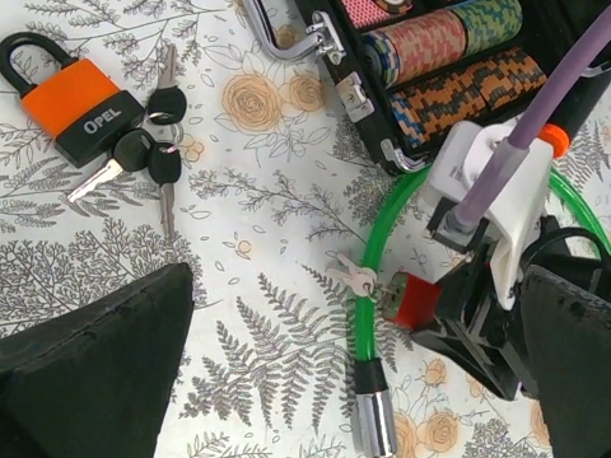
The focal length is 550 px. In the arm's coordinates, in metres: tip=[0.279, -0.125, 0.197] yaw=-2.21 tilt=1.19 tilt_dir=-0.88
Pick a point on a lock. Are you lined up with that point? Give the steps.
Lock: at (78, 106)
Spot straight below the gripper: (188, 310)
Offset right in the picture ≈ -0.069 m
Offset up in the picture ≈ 0.098 m
Picture right, in the arm's axes = (cos(yaw), sin(yaw)) = (cos(-2.21), sin(-2.21)) = (-0.597, -0.803)
Picture up, in the arm's axes = (-sin(yaw), cos(yaw)) = (0.803, -0.597)
Move = offset right × picture right + offset up × picture up = -0.069 × (-0.597, -0.803) + 0.098 × (0.803, -0.597) = (0.120, -0.003) m
Target = tip + move = (0.279, -0.125) + (0.120, -0.003) = (0.399, -0.128) m
Length of the move = √(0.120² + (-0.003)²) = 0.120 m
Lined up (within 0.02 m)? 0.120 ≥ 0.02, so no
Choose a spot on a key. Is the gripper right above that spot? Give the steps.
Key: at (130, 150)
Spot straight below the gripper: (188, 310)
Offset right in the picture ≈ -0.041 m
Offset up in the picture ≈ 0.083 m
Picture right, in the arm's axes = (cos(yaw), sin(yaw)) = (cos(-2.21), sin(-2.21)) = (-0.597, -0.803)
Picture up, in the arm's axes = (-sin(yaw), cos(yaw)) = (0.803, -0.597)
Move = offset right × picture right + offset up × picture up = -0.041 × (-0.597, -0.803) + 0.083 × (0.803, -0.597) = (0.091, -0.017) m
Target = tip + move = (0.279, -0.125) + (0.091, -0.017) = (0.370, -0.142) m
Length of the move = √(0.091² + (-0.017)²) = 0.093 m
Lined up (within 0.02 m)? 0.093 ≥ 0.02, so no
